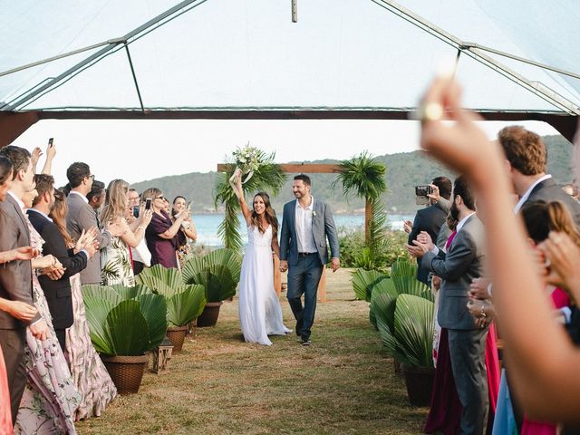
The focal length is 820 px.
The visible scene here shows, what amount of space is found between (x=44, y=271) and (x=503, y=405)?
3.19 meters

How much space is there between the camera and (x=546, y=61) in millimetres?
9227

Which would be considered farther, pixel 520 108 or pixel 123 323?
pixel 520 108

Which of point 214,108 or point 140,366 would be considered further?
point 214,108

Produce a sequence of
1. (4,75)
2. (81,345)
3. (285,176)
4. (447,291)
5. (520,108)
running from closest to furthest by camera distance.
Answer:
(447,291) < (81,345) < (4,75) < (520,108) < (285,176)

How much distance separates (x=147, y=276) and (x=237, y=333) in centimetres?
258

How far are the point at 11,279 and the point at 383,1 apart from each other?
19.5 ft

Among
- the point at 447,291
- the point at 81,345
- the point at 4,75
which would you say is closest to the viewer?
the point at 447,291

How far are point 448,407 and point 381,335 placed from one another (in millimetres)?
1131

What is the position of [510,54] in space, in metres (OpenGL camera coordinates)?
(2.50, 1.84, -9.31)

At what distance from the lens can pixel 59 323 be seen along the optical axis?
5.77 meters

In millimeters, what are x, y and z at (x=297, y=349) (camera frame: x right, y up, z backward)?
(95, -1626, -10141)

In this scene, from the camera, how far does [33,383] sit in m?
5.13

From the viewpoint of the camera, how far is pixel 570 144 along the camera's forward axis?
9766 millimetres

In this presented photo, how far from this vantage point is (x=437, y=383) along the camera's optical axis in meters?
5.97

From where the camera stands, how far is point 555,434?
289cm

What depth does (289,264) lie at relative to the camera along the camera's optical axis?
1080 cm

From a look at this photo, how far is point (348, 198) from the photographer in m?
18.6

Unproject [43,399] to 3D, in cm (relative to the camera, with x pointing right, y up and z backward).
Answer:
(-156, -115, -522)

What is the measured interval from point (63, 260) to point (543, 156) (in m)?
3.44

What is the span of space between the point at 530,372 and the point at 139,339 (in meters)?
6.42

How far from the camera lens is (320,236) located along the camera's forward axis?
421 inches
